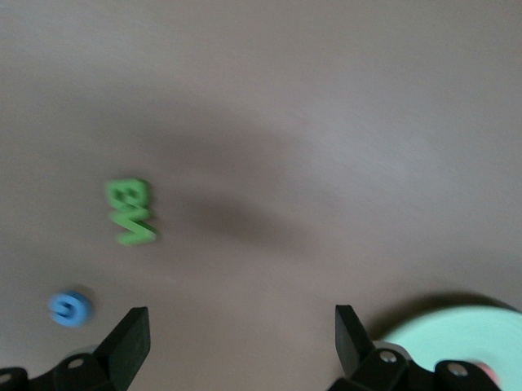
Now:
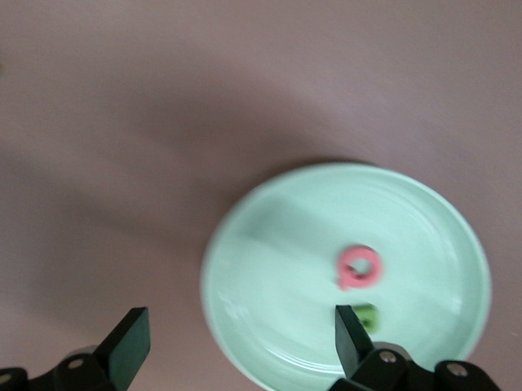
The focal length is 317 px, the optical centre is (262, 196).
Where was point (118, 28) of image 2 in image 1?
[269, 204]
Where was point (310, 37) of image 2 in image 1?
[428, 205]
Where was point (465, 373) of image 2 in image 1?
on the gripper
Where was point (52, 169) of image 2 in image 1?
[202, 314]
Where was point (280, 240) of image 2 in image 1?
hidden
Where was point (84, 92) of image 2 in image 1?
[236, 252]
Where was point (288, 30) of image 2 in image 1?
[410, 201]
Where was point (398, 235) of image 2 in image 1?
[508, 352]
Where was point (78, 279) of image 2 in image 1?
out of view
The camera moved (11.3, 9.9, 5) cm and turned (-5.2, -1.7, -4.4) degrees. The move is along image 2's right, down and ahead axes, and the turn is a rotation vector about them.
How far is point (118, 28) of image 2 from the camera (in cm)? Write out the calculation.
Same point in image 1: (269, 204)
Lens distortion: small
Corrected for the turn = (269, 204) rotated by (5.2, 1.7, 4.4) degrees = (279, 176)
Parallax in x = 279 − 118 = 161 px
Pixels from centre = 279 − 262 = 17 px
Depth = (focal length × move right − pixels from centre × move ahead) / parallax = (317 × 11.3 − 17 × 5) / 161 = (3582.1 − 85) / 161 = 3497.1 / 161 = 21.7 cm
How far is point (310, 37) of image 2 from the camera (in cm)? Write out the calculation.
Same point in image 1: (428, 205)
Lens distortion: small
Corrected for the turn = (428, 205) rotated by (5.2, 1.7, 4.4) degrees = (440, 189)
Parallax in y = 189 − 37 = 152 px
Pixels from centre = 189 − 196 = -7 px
Depth = (focal length × move down − pixels from centre × move ahead) / parallax = (317 × 9.9 − (-7) × 5) / 152 = (3138.3 − (-35)) / 152 = 3173.3 / 152 = 20.9 cm
